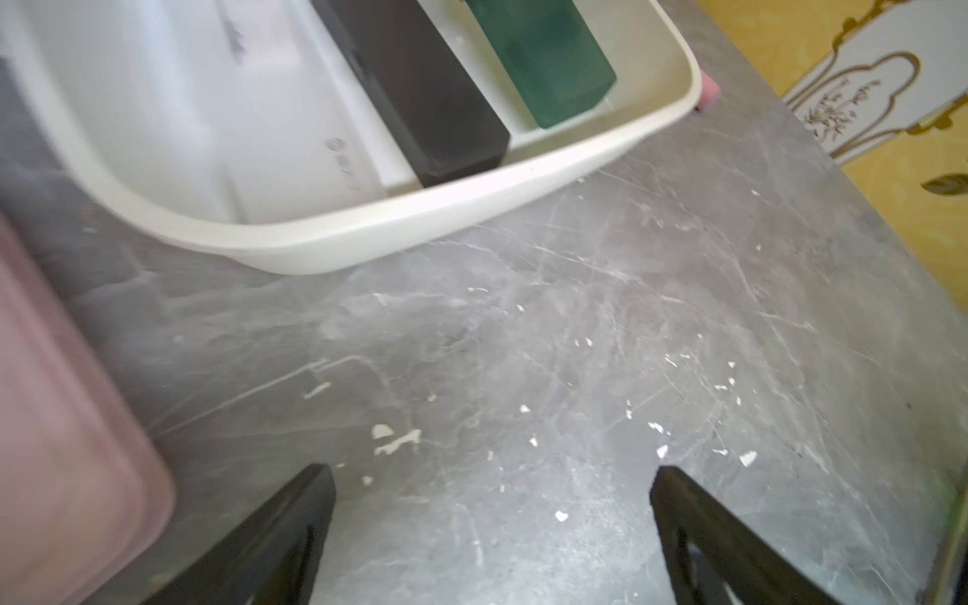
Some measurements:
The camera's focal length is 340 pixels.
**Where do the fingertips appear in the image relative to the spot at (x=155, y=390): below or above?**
below

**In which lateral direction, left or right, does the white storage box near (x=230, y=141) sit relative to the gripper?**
left

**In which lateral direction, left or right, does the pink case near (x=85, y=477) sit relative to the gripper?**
left

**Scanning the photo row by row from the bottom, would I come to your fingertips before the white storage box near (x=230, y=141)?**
yes

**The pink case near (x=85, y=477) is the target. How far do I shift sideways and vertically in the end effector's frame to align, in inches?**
5.6 to the left, then 0.8 down

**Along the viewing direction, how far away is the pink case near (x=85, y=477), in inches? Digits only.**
4.7

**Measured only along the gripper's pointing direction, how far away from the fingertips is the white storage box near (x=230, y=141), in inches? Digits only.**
5.8

